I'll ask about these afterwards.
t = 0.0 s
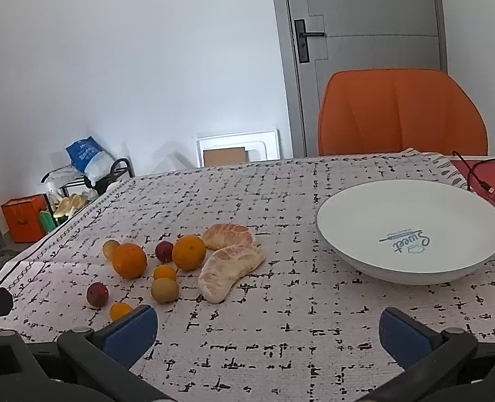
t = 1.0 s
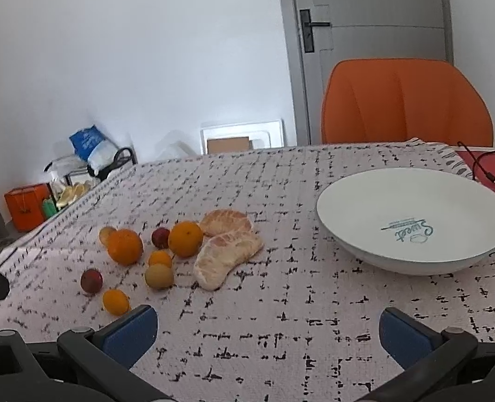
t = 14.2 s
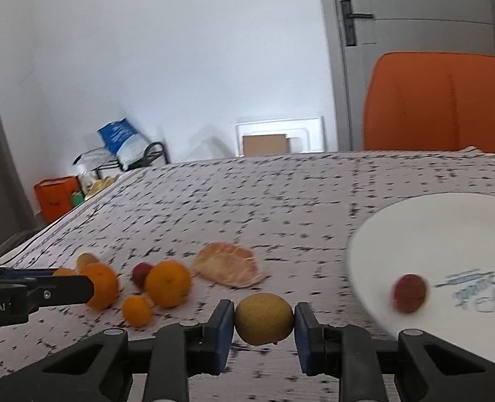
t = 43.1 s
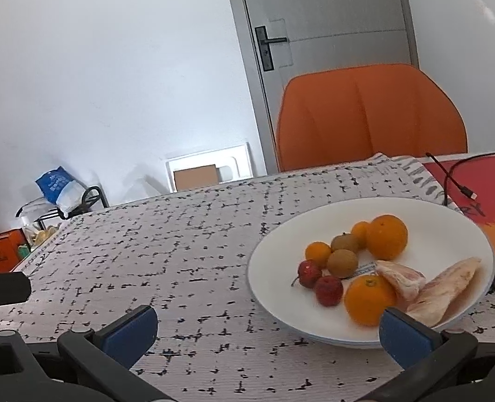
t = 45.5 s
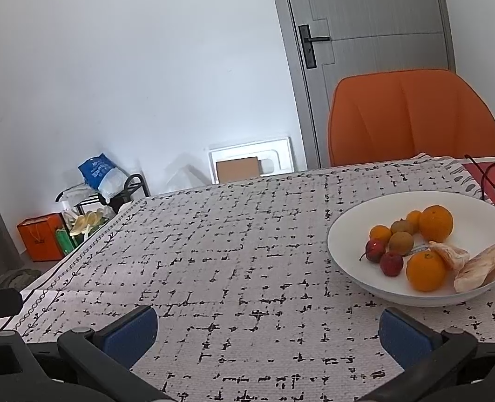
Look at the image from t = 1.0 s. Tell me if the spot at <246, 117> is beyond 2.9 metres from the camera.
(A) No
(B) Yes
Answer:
(A)
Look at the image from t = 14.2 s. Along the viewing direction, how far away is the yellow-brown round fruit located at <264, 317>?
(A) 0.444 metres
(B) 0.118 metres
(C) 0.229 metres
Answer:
(B)
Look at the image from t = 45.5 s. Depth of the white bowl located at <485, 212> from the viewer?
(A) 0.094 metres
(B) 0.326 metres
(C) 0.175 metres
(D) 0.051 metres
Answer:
(B)
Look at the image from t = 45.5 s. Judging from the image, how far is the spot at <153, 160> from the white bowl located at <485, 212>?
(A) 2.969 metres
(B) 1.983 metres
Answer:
(B)
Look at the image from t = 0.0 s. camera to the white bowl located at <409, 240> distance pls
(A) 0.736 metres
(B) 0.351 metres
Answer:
(B)
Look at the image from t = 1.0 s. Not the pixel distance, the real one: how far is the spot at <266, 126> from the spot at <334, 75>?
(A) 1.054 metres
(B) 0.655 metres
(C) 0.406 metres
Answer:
(A)
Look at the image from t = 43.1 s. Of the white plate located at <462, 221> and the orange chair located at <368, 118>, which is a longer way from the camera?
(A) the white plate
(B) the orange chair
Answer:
(B)
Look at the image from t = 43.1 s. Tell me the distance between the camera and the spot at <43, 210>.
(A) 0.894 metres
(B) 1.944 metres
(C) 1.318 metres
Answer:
(B)
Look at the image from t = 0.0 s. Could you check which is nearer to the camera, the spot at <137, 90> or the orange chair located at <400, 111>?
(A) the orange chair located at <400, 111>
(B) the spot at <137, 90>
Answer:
(A)
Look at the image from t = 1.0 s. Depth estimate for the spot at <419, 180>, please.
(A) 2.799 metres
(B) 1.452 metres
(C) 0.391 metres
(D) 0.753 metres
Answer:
(C)
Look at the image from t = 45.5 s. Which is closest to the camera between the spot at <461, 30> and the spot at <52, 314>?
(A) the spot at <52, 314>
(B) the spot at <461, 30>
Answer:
(A)
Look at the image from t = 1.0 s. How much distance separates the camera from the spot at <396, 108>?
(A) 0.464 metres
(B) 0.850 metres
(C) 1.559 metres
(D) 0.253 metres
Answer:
(B)
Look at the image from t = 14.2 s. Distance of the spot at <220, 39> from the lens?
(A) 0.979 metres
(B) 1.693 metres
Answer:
(B)
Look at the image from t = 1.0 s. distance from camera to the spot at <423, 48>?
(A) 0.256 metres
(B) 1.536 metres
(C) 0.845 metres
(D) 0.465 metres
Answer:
(B)
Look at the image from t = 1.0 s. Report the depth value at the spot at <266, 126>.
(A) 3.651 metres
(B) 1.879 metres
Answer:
(B)
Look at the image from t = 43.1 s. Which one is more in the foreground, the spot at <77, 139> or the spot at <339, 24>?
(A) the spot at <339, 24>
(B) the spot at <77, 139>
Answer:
(A)
